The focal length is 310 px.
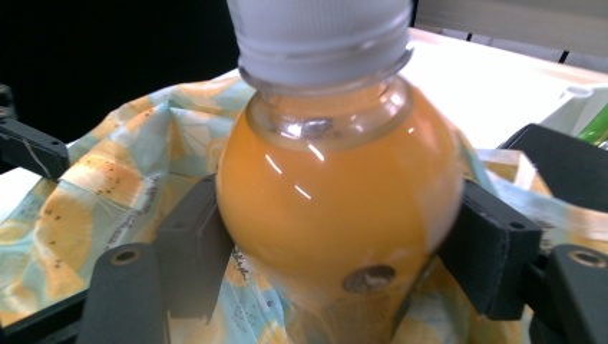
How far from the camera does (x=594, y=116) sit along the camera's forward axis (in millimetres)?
205

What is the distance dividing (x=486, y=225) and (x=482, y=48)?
418 mm

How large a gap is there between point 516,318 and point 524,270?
0.01 metres

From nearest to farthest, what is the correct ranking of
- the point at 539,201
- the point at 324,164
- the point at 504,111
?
the point at 324,164 < the point at 539,201 < the point at 504,111

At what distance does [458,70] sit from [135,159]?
1.051 ft

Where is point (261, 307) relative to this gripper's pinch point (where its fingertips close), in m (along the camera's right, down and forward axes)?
(-0.032, 0.066, 0.059)

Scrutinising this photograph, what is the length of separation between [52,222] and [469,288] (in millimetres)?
164

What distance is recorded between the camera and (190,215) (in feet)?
0.24

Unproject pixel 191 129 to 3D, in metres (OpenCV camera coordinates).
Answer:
(-0.055, -0.021, 0.155)

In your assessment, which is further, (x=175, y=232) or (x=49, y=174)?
(x=49, y=174)

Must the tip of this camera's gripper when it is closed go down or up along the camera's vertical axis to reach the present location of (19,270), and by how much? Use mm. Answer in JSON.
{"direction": "down", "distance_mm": 37}

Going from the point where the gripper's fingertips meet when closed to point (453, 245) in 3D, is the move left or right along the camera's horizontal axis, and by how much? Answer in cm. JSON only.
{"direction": "right", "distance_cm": 3.0}

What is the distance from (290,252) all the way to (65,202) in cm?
13.3

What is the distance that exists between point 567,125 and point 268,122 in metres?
0.25

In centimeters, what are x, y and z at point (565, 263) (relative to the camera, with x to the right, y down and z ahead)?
(4.9, 1.7, 5.8)

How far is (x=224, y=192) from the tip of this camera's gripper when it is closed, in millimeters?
53

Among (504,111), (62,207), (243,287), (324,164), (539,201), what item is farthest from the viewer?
(504,111)

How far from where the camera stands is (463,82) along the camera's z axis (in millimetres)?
312

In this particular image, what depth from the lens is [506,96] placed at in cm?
28.5

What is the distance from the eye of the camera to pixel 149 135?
155 millimetres

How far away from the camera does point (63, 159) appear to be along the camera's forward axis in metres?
0.15

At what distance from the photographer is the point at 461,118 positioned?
27.4 centimetres

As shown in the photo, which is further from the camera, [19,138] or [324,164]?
[19,138]

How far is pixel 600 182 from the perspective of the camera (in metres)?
0.14

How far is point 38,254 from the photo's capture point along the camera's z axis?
134 mm

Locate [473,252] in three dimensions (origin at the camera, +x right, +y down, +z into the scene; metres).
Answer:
(0.041, 0.019, 0.073)

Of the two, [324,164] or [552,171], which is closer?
[324,164]
